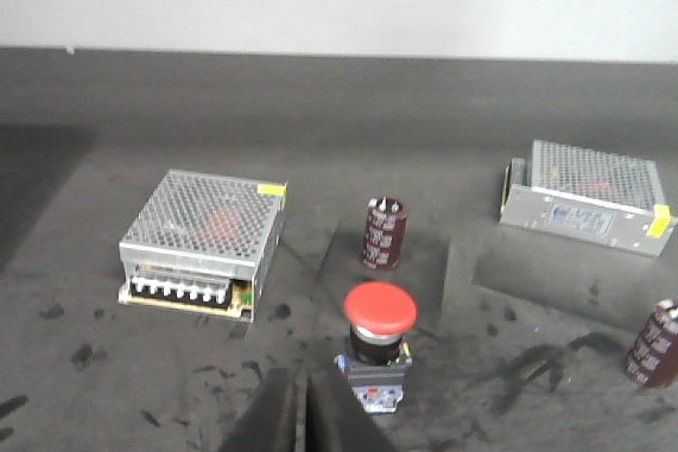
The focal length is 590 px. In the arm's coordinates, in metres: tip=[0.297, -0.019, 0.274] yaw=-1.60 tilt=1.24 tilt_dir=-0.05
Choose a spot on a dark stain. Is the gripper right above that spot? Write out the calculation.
Dark stain: pixel (13, 403)
Where the gripper would land: below the picture
Offset right in the picture ≈ -0.153 m
Offset up in the picture ≈ 0.137 m
Picture right, in the arm's axes = (cos(yaw), sin(yaw)) = (cos(-1.60), sin(-1.60)) = (-0.029, -1.000)
Picture up, in the arm's axes = (-sin(yaw), cos(yaw)) = (1.000, -0.029)
Move = offset right × picture right + offset up × picture up = -0.153 × (-0.029, -1.000) + 0.137 × (1.000, -0.029) = (0.141, 0.149) m
Goal = tip + move = (0.297, -0.019) + (0.141, 0.149) = (0.438, 0.130) m
Distance to move = √(0.141² + 0.149²) = 0.205 m
Lined up (within 0.02 m)? 0.205 ≥ 0.02, so no
